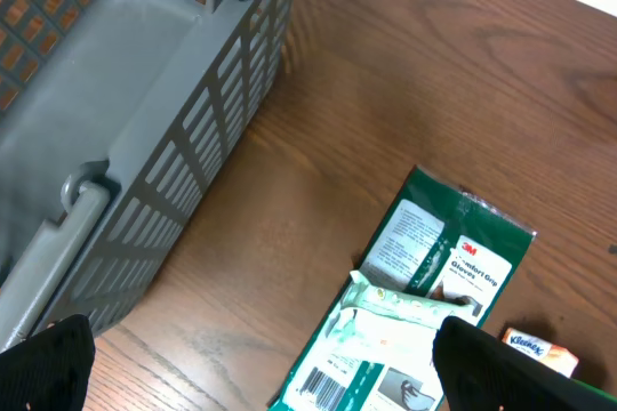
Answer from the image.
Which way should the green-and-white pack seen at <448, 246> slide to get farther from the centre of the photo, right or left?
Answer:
Right.
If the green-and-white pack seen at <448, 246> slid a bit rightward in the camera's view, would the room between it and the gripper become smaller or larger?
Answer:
Larger.
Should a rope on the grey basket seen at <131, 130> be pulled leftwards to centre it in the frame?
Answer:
No.
